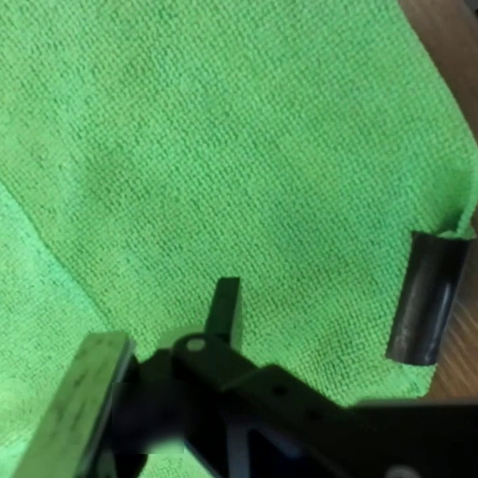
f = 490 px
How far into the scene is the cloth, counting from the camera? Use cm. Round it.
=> 17
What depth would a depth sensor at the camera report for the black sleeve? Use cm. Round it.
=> 16
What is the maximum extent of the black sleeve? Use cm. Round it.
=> 5
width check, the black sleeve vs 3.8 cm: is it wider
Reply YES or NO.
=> NO
